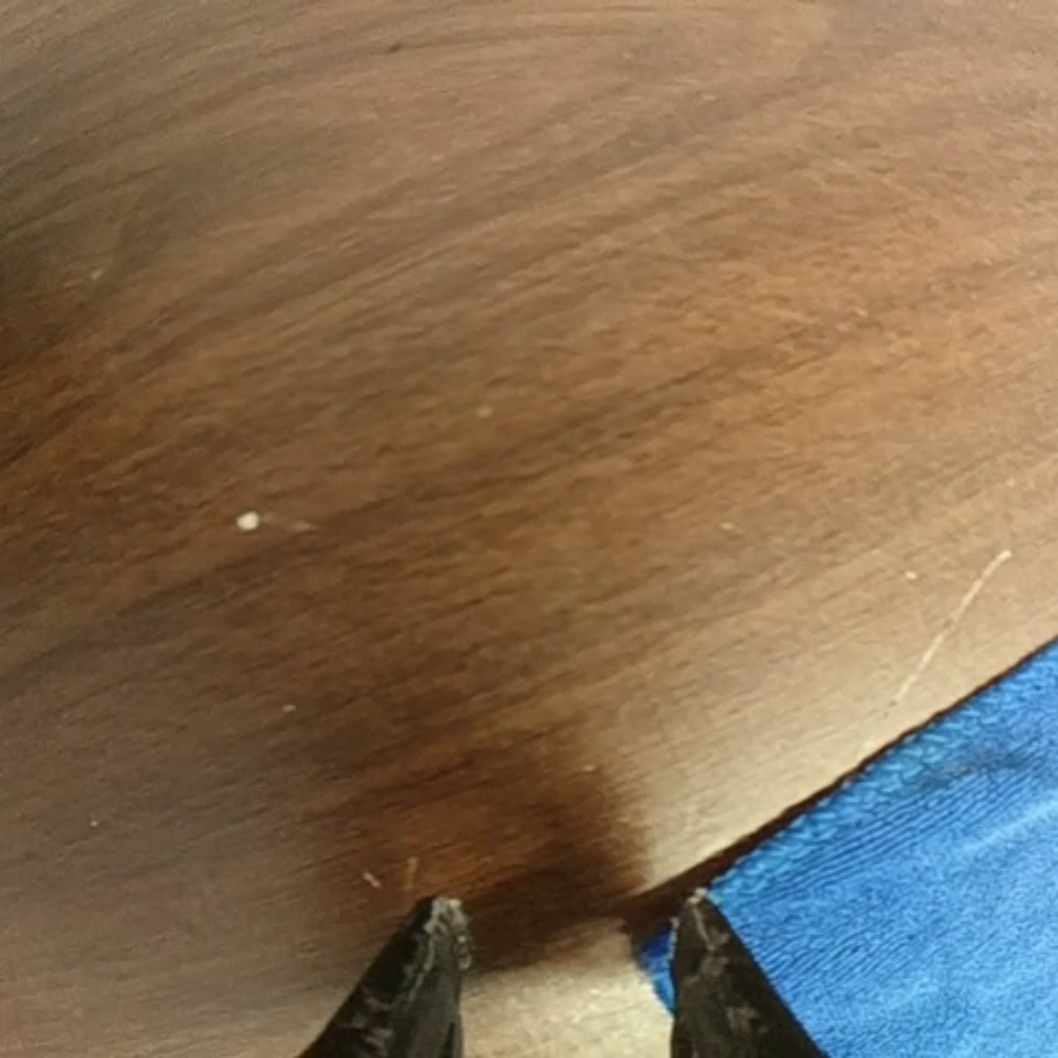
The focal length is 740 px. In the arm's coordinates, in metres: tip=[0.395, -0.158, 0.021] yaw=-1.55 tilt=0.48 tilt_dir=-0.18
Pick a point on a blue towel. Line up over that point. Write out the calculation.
Blue towel: at (1019, 887)
Spot straight below the gripper: (555, 901)
Offset right in the picture: about 0.089 m
Offset up in the picture: about -0.010 m
Picture right, in the arm's axes = (cos(yaw), sin(yaw)) = (cos(-1.55), sin(-1.55)) = (0.021, -1.000)
Picture up, in the arm's axes = (-sin(yaw), cos(yaw)) = (1.000, 0.021)
Move = offset right * picture right + offset up * picture up = 0.089 * (0.021, -1.000) + (-0.010) * (1.000, 0.021) = (-0.008, -0.089) m
New position = tip + move = (0.395, -0.158) + (-0.008, -0.089) = (0.387, -0.247) m
Length of the move = sqrt((-0.008)^2 + (-0.089)^2) = 0.089 m
Lined up before the move (within 0.02 m)? 0.089 >= 0.02, so no
